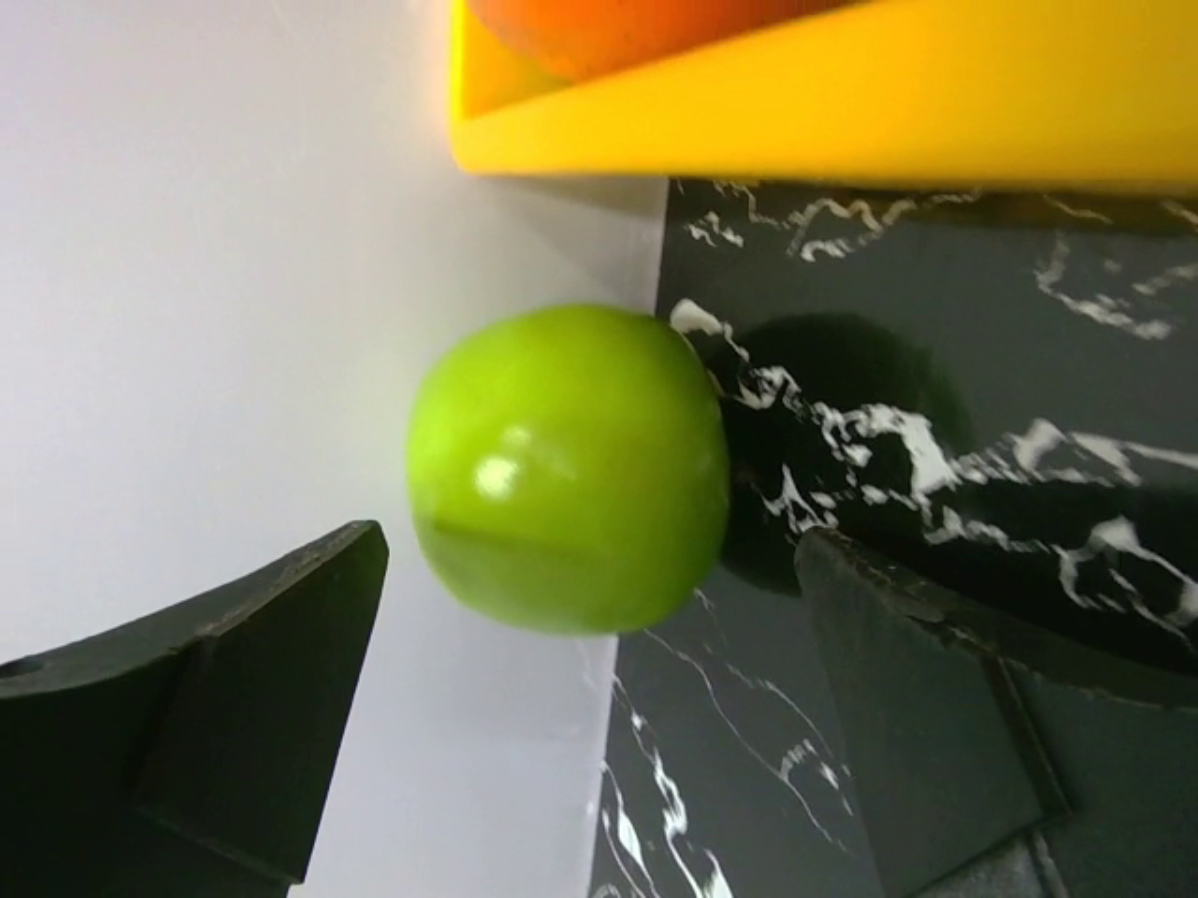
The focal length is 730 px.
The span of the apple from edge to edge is 2.7 inches.
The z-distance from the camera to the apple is 5.5 inches.
